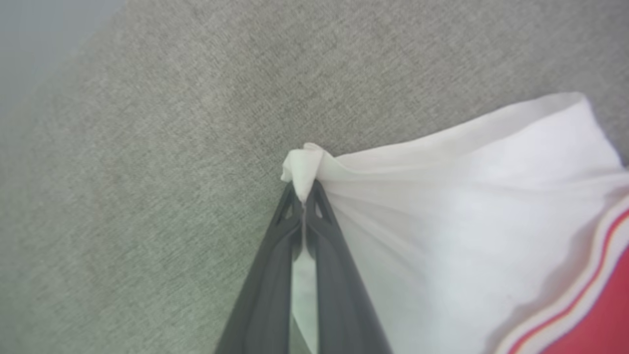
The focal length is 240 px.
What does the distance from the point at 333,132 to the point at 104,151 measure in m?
0.09

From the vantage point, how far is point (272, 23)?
0.09 m

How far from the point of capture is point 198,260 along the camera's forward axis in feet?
0.29

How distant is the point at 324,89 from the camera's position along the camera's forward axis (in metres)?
0.10

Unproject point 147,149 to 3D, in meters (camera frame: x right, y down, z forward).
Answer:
(-0.062, -0.007, 0.087)

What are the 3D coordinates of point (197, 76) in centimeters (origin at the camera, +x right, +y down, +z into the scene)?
(-4.3, -3.4, 8.8)

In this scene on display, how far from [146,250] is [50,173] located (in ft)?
0.17

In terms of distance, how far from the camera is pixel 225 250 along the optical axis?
0.288 ft

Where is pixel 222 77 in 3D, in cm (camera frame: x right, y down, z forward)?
(-3.5, -3.5, 9.0)

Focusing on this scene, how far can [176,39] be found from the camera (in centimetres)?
8.6

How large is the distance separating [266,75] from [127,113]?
0.05 m

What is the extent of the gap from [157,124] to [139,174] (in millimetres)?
20

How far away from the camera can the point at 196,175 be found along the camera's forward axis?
0.285 feet

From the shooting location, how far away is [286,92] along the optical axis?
0.307 ft

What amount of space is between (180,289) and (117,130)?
0.212 feet

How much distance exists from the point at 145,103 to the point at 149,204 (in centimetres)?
3.8

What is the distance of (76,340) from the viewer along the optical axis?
92 mm

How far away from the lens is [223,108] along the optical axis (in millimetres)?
90
